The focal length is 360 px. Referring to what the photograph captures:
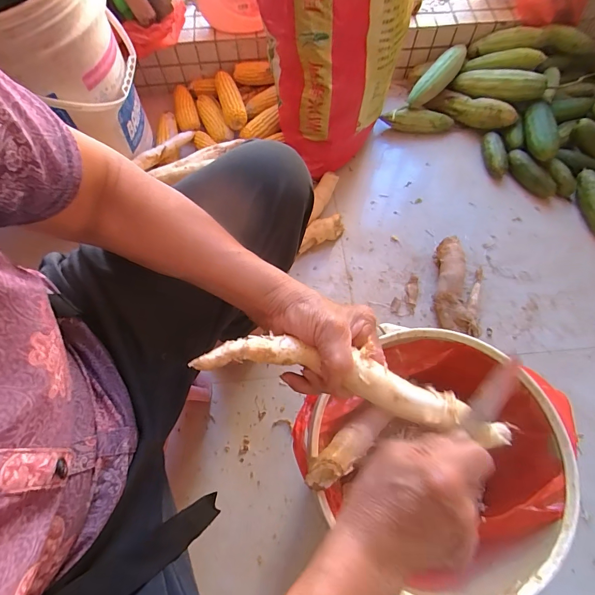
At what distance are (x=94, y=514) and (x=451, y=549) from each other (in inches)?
10.49

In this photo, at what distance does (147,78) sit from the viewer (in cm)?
91.8

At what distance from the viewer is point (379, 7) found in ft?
2.09

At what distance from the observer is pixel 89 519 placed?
0.28 metres

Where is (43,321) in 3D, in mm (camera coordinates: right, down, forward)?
(-146, 14, 208)

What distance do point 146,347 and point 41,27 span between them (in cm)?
49.8

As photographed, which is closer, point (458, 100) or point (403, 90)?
point (458, 100)

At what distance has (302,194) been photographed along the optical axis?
368mm

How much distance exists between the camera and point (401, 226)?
2.796 ft

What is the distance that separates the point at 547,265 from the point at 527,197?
7.01 inches

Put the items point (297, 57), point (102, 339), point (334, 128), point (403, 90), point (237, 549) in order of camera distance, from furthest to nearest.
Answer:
point (403, 90), point (334, 128), point (297, 57), point (237, 549), point (102, 339)

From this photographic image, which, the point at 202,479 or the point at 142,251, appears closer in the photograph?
the point at 142,251

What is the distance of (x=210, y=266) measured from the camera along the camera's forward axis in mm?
310

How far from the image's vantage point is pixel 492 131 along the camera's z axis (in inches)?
36.53

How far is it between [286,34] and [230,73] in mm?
351

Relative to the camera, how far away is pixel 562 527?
0.35 metres

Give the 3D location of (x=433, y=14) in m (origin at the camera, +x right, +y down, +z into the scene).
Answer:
(0.369, -0.765, 0.977)

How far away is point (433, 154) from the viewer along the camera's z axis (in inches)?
36.81

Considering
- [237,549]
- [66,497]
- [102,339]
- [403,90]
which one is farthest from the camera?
[403,90]

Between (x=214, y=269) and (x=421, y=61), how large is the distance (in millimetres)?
1046

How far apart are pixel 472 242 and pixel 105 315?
30.65 inches

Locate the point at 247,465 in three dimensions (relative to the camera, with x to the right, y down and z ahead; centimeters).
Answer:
(-8.8, 29.7, 63.6)

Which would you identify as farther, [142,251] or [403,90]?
[403,90]
